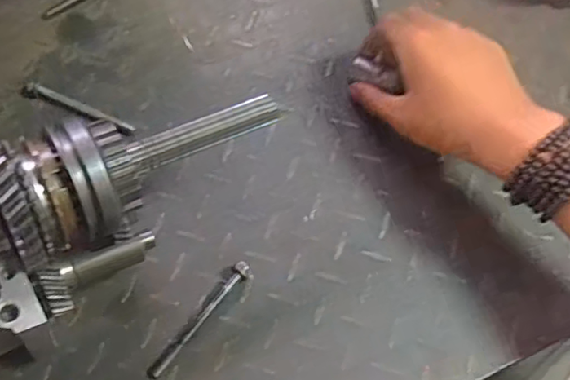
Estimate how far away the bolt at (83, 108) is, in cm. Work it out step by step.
Edge pixels: (22, 87), (135, 130)
Actual size ≈ 10.2 cm
Apparent size = sqrt((135 - 22)^2 + (130 - 87)^2) = 121 px
Focal length ≈ 590 px
Distance = focal length * actual size / apparent size = 590 * 10.2 / 121 = 49.7 cm
